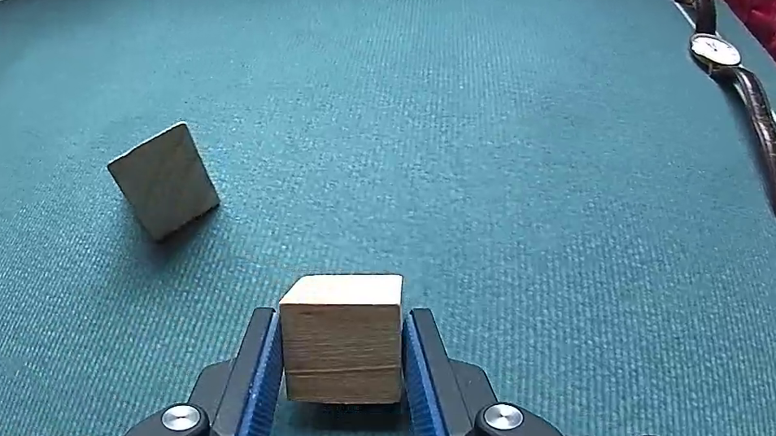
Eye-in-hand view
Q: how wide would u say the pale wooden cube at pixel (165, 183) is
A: 2.8 centimeters
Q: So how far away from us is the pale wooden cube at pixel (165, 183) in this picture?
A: 16.0 centimeters
